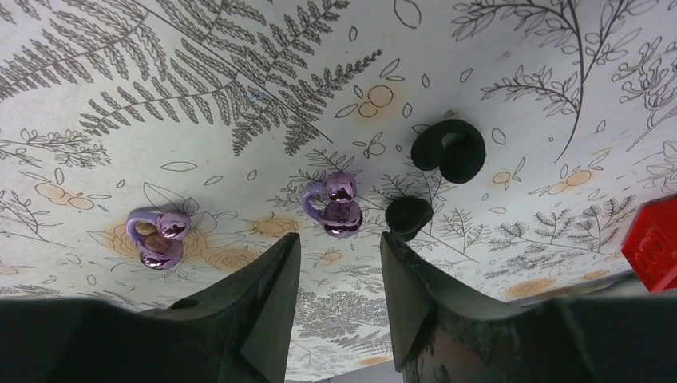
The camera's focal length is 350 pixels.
Question: What would you say the width of the black earbud at pixel x=457, y=155 is?
Answer: about 25 mm

Question: Need depth of the lilac earbud at pixel x=158, y=245 from the camera.
Answer: about 147 mm

Question: distance camera the black earbud at pixel x=457, y=155
Answer: about 125 mm

Question: Say the depth of the red block.
Answer: about 203 mm

